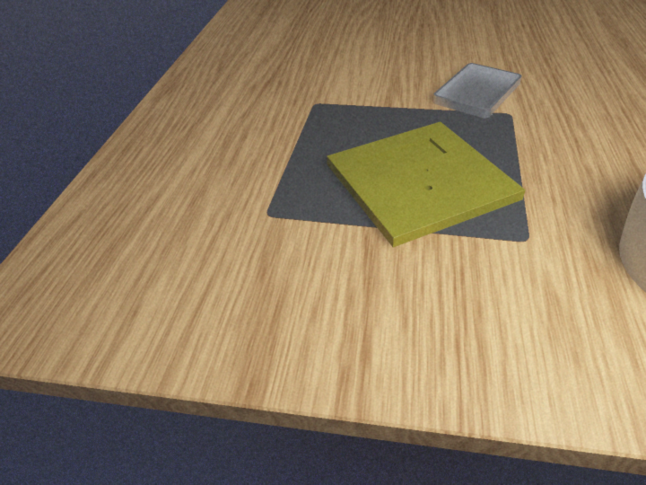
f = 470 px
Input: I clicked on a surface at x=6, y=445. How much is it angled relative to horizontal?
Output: 0°
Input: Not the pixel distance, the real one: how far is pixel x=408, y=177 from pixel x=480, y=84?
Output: 26.6 cm
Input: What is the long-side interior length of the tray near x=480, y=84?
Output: 11.6 cm
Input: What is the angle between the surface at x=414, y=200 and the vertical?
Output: 90°
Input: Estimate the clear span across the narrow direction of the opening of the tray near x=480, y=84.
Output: 7.7 cm
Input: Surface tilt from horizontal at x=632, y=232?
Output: 85°
